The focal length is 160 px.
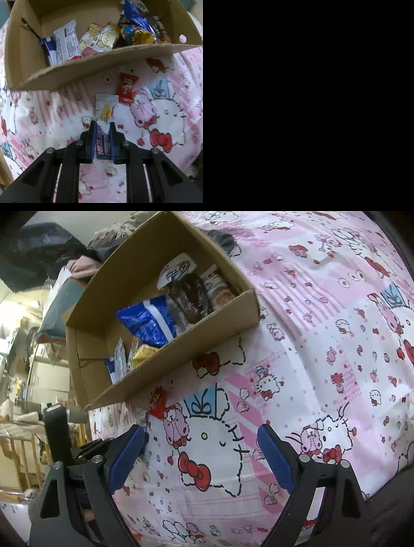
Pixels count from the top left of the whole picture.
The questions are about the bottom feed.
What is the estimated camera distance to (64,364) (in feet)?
6.533

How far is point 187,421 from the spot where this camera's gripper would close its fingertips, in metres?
0.081

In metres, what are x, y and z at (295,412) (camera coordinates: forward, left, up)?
(0.137, -0.094, -0.029)

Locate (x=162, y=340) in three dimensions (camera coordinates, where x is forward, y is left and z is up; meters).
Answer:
(0.185, 0.045, 0.052)

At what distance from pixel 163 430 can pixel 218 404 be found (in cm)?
9.6

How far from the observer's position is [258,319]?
0.165m

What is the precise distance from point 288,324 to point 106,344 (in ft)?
1.122

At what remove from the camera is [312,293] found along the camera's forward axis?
0.439ft

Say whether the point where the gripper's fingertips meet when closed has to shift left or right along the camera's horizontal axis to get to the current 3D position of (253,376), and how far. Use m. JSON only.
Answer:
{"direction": "right", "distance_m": 0.058}

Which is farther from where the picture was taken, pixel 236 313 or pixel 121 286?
pixel 121 286

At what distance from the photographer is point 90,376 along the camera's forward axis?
243 millimetres

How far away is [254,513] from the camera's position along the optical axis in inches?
4.97

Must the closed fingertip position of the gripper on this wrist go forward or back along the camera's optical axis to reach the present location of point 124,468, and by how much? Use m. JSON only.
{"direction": "back", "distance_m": 0.055}

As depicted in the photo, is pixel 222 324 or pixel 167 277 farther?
pixel 167 277

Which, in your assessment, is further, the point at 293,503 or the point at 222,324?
the point at 222,324

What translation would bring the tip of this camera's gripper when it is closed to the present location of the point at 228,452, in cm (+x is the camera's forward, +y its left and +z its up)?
(3.9, -3.0, -4.3)

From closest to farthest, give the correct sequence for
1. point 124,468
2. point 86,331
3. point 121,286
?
point 124,468
point 121,286
point 86,331

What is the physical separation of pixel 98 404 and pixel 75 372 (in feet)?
0.266

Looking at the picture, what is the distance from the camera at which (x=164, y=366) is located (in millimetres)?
187

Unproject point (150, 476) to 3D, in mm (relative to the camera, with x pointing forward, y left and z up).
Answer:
(216, 81, -150)

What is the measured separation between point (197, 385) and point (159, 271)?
0.693 ft

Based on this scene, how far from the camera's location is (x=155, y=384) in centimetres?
25.0

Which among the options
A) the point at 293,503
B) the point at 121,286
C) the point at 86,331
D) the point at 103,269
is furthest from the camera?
the point at 86,331

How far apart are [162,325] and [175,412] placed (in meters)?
0.119

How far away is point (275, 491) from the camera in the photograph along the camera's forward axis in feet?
0.409

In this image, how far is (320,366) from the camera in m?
0.127

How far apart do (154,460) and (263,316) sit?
25.5cm
